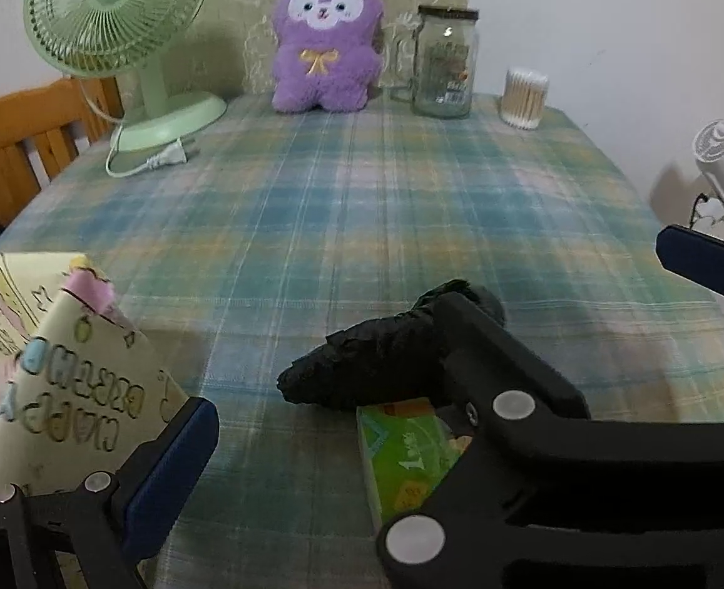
Prompt: Please tell me the depth of the yellow cartoon-print box at column 58, row 373 as seen from the camera.
1) 5 cm 2) 8 cm
Response: 2) 8 cm

Prompt: I'd like the distance from the camera to the crumpled black bag at column 371, row 361.
1) 15 cm 2) 58 cm 3) 23 cm 4) 37 cm
Response: 1) 15 cm

Prompt: What is the depth value of the cotton swab tub at column 524, row 98?
1) 84 cm 2) 39 cm
Response: 2) 39 cm

